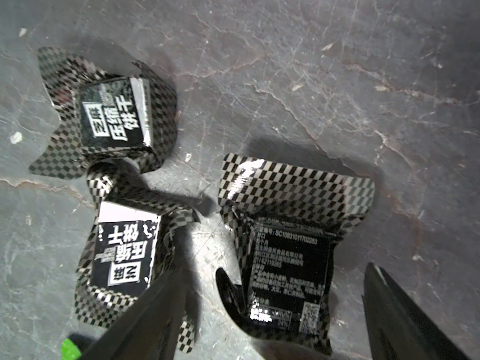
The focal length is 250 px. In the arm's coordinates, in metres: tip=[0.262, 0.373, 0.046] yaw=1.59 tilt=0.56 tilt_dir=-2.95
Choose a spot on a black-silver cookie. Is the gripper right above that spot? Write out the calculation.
Black-silver cookie: pixel (285, 242)
Where the gripper would land: (274, 275)
Offset right in the image ≈ 0.004 m
Offset up in the image ≈ 0.013 m
Image right, in the arm's axes = (cos(yaw), sin(yaw)) = (cos(1.59), sin(1.59)) = (-0.019, 1.000)
Image up, in the arm's axes = (-sin(yaw), cos(yaw)) = (-1.000, -0.019)
Move = offset right · image right + offset up · image up = 0.004 · (-0.019, 1.000) + 0.013 · (-1.000, -0.019) = (-0.013, 0.004) m
Target = tip + move = (0.262, 0.373) + (-0.013, 0.004) = (0.249, 0.377) m
Length of the move = √((-0.013)² + 0.004²) = 0.014 m
Lined up (within 0.02 m)? 0.014 < 0.02, so yes
